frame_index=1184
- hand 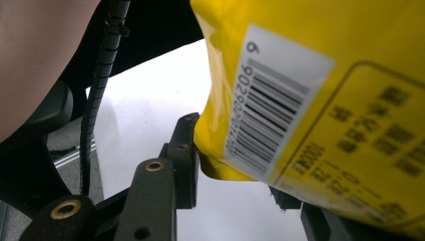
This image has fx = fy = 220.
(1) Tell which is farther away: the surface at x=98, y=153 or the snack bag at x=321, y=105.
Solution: the surface at x=98, y=153
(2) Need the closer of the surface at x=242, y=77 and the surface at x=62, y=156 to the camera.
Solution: the surface at x=242, y=77
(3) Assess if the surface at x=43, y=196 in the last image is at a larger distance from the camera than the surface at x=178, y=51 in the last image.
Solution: no
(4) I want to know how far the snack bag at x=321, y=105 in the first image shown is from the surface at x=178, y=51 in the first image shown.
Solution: 34.9 cm
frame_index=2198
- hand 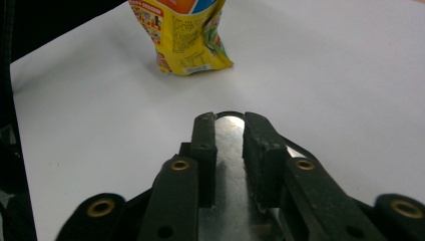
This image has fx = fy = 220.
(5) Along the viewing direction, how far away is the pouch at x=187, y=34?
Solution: 21.1 cm
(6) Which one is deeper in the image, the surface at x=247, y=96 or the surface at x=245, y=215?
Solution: the surface at x=247, y=96
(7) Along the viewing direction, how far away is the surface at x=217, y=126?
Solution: 11.9 cm
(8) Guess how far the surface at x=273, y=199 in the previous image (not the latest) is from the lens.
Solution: 19.0 cm
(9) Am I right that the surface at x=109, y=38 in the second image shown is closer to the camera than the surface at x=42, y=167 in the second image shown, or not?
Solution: no
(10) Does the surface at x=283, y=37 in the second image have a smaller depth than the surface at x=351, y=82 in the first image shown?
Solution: no
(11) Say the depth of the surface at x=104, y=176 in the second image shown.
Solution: 23.1 cm
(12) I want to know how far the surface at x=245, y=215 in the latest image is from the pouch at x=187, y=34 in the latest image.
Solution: 17.8 cm
